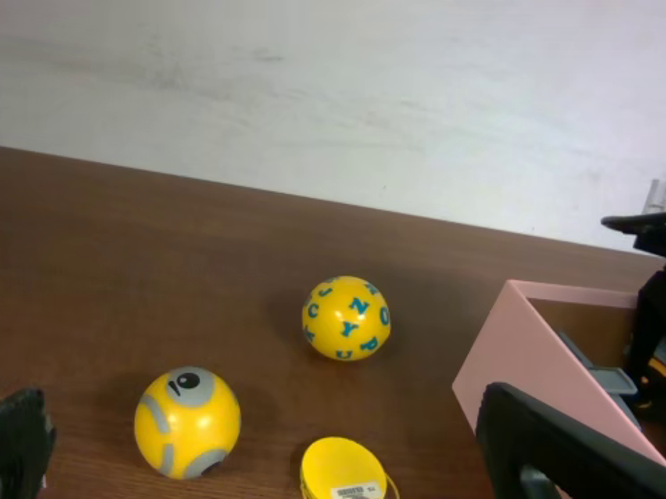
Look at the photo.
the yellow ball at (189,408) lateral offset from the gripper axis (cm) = left: 4.0
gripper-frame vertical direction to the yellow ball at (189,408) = down
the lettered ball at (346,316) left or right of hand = right
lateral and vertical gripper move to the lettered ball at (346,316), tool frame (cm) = right: 5.4 and down: 11.0
